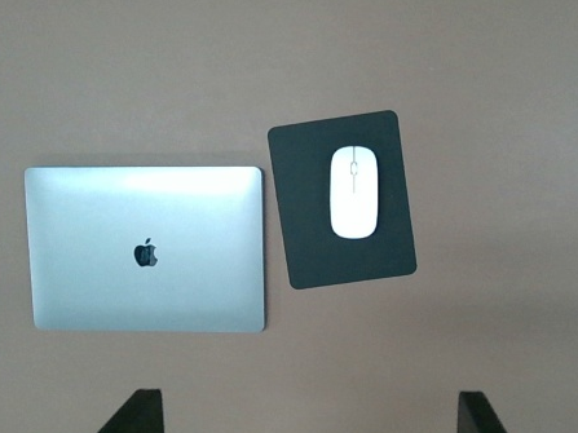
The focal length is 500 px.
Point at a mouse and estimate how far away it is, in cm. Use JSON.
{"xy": [353, 177], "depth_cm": 61.1}
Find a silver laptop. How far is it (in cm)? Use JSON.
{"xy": [146, 247], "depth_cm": 63.8}
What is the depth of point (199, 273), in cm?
64.0
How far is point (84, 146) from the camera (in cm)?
63.5
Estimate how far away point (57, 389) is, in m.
0.666
